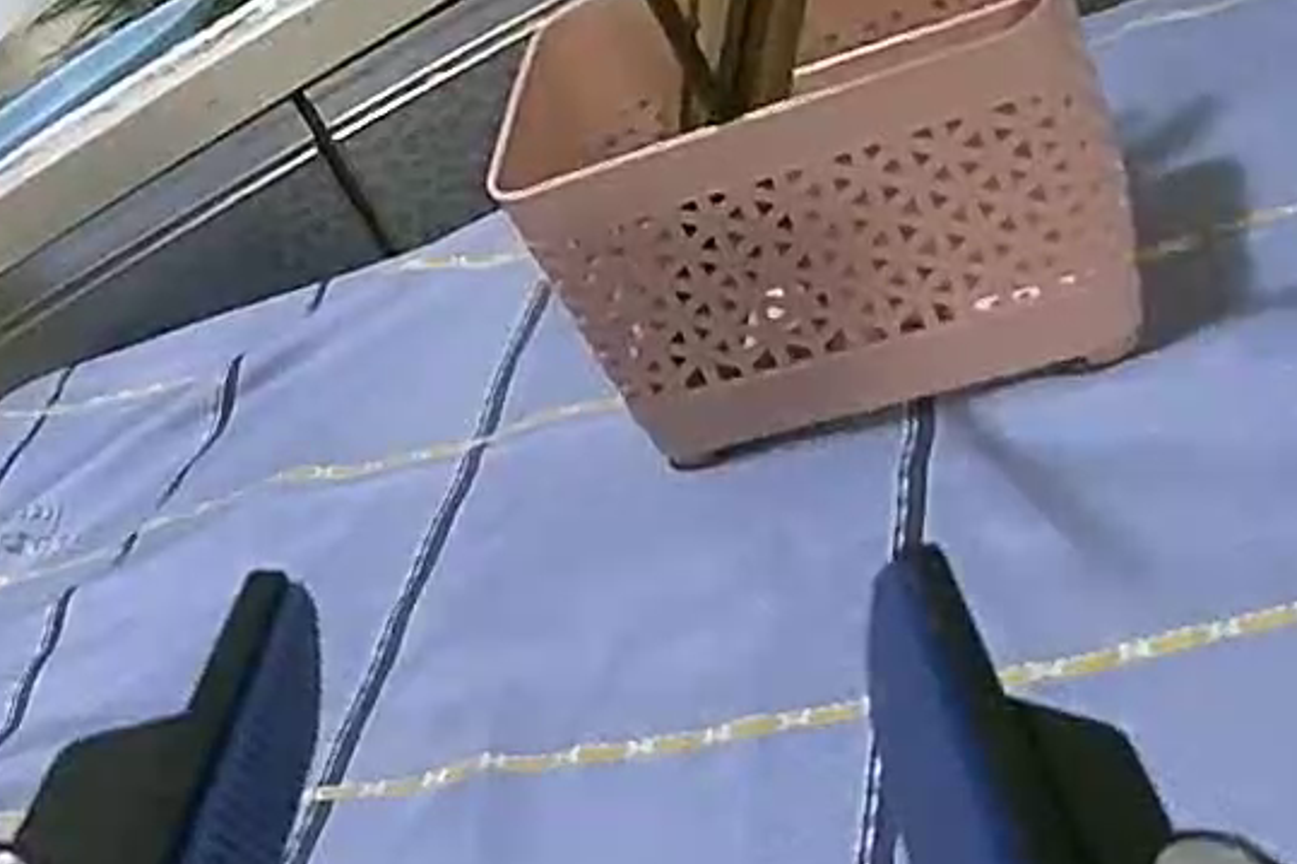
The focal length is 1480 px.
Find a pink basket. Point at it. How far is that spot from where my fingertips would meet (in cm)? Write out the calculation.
Where the fingertips would meet: pixel (607, 645), depth ≈ 12.9 cm
Pink basket: pixel (920, 227), depth ≈ 38.0 cm
Forward = object depth − fingertip depth = 38.0 − 12.9 = 25.1 cm
Right of the fingertips ≈ 8.4 cm
Down from the fingertips ≈ -3.9 cm
Distance = √(forward² + right² + down²) = √(25.1² + 8.4² + (-3.9)²) = 26.8 cm
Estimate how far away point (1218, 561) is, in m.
0.311
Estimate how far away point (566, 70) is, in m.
0.470
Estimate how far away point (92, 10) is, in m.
1.246
